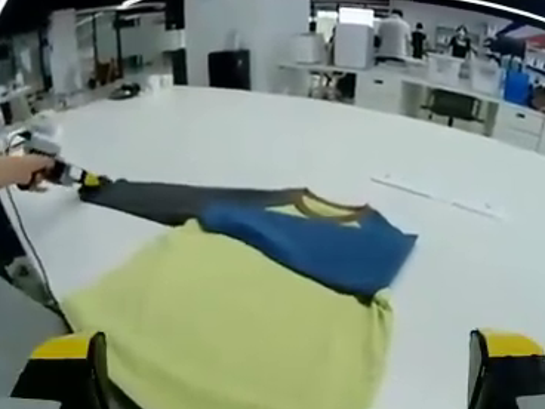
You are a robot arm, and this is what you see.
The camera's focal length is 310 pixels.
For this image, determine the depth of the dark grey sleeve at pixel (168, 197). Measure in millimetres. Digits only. 579
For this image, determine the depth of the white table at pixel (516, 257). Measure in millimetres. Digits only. 393
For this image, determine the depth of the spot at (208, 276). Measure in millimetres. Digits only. 396
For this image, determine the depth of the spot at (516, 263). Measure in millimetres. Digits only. 383
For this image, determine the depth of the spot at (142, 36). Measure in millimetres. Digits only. 5393
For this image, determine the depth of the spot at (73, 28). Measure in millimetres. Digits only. 4629
